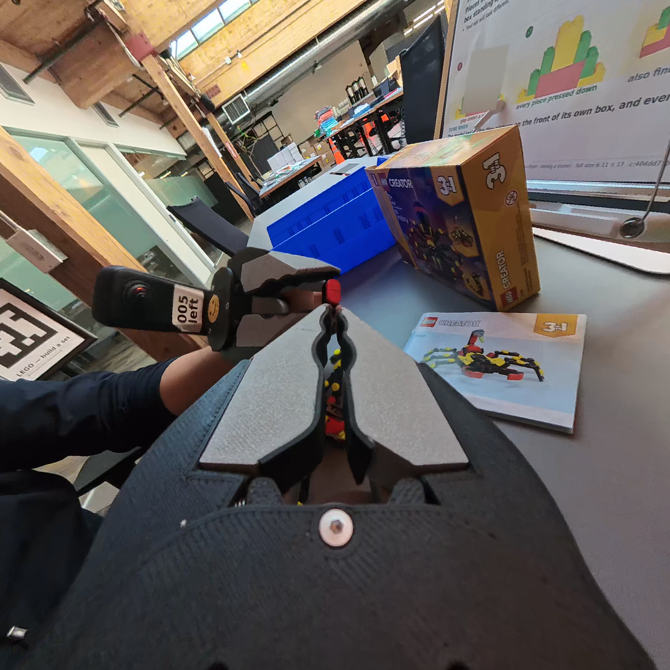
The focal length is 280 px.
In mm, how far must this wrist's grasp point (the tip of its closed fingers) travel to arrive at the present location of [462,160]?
140

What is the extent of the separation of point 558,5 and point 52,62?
537.1 cm

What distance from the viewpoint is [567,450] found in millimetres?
165

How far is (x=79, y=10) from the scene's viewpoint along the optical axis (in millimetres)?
3215

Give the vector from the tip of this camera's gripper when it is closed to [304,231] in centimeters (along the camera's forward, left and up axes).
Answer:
(28.1, 4.7, 14.5)

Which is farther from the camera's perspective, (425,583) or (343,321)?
(343,321)

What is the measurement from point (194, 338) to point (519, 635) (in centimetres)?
128.6

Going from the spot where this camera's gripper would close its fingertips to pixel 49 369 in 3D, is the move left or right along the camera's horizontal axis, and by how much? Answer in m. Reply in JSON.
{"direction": "left", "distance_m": 0.868}

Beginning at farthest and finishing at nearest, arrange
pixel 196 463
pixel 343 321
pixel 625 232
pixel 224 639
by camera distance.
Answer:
1. pixel 625 232
2. pixel 343 321
3. pixel 196 463
4. pixel 224 639

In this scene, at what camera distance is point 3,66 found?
2972mm

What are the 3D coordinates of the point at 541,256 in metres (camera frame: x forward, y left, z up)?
(0.290, -0.213, 0.081)

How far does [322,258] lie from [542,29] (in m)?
0.330

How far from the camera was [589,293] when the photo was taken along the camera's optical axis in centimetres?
23.2

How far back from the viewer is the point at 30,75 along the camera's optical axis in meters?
3.136

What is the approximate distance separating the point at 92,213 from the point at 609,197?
4921 mm

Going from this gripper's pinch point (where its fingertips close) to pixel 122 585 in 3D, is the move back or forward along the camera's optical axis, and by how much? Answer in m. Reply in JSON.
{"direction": "back", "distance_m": 0.110}

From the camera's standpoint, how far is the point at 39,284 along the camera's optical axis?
106.83 inches

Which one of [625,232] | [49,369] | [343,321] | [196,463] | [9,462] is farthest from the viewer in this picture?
[49,369]

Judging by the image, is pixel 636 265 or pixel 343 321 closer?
pixel 343 321

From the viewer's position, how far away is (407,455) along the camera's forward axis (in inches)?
2.61

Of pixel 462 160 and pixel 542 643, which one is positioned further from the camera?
pixel 462 160

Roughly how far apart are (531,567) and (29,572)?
47.0cm

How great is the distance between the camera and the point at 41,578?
293 millimetres

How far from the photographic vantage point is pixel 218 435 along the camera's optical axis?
7.0 centimetres

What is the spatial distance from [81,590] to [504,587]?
6.7 centimetres

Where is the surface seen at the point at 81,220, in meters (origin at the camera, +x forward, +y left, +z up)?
(0.939, 0.848, 0.383)

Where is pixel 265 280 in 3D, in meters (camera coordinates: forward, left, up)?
(0.199, 0.049, 0.038)
